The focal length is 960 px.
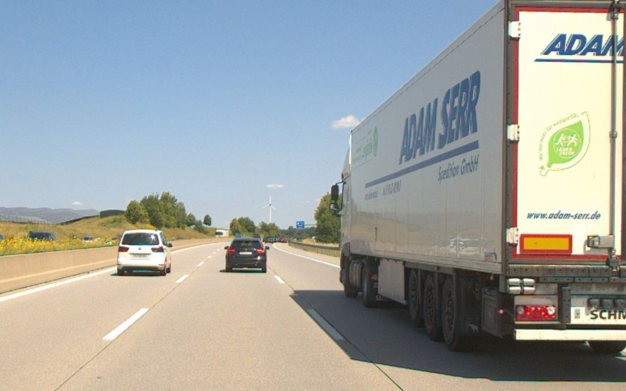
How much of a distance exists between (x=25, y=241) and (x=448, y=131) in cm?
2144

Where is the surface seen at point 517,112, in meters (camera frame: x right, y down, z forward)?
(2.11, -0.81, 10.11)

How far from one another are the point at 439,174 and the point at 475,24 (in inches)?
101

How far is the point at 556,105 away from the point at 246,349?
219 inches

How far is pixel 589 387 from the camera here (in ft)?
32.0

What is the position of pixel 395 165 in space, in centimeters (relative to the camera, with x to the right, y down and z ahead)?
(148, -52, 1752)

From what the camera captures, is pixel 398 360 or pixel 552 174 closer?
pixel 552 174

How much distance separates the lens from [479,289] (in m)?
11.8

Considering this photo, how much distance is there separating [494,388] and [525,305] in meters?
0.87

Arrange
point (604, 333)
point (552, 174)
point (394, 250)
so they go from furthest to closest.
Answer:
point (394, 250)
point (604, 333)
point (552, 174)

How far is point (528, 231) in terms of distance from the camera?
9700 mm

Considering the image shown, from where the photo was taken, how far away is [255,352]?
1253cm

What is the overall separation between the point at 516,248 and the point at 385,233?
27.9 feet

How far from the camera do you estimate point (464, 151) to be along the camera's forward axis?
12.3 meters

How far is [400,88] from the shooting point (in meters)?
17.0

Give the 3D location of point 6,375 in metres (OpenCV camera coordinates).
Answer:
(-3.31, 1.86, 10.19)

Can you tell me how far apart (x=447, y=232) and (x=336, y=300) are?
9.96 m

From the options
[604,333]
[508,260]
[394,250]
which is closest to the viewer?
[508,260]

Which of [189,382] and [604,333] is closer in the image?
[189,382]

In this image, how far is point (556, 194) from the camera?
9.40 metres

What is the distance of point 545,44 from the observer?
30.9ft

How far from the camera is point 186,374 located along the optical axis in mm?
10477

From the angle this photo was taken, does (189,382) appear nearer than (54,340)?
Yes
